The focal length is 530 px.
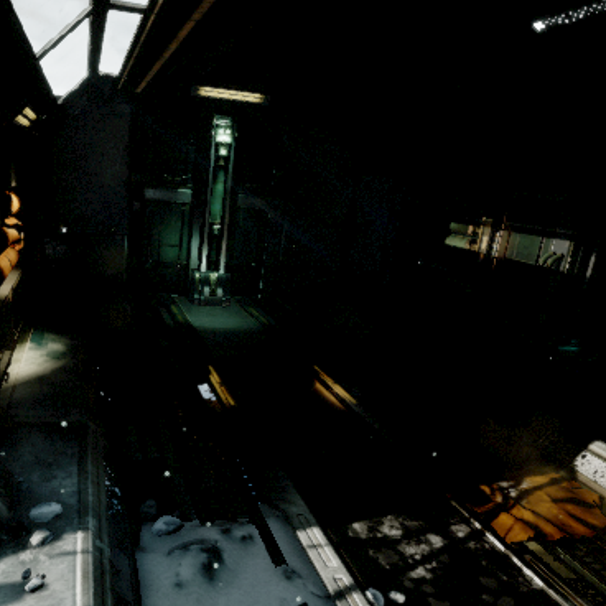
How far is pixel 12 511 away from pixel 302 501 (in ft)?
8.30

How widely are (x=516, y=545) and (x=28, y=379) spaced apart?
16.5 feet

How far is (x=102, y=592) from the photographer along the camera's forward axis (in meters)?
2.96

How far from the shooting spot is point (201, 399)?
21.8 feet

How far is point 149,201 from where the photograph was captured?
37.0 ft

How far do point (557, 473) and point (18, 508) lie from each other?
5538 millimetres

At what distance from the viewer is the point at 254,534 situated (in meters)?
4.28

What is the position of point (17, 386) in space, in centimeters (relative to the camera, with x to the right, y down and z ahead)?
(-311, 90, 525)

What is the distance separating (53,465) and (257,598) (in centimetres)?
190

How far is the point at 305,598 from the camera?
372 centimetres

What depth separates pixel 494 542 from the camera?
486 cm

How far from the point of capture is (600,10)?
500cm

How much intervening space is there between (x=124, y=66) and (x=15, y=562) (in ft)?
19.3

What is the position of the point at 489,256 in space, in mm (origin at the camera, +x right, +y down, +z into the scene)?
(3339, -849, 10571)

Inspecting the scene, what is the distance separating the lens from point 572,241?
8.97 metres

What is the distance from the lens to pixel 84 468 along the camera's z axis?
4027 mm

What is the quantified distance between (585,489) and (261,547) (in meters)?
3.61

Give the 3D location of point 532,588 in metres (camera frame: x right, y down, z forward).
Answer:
(1.73, 2.22, 4.37)
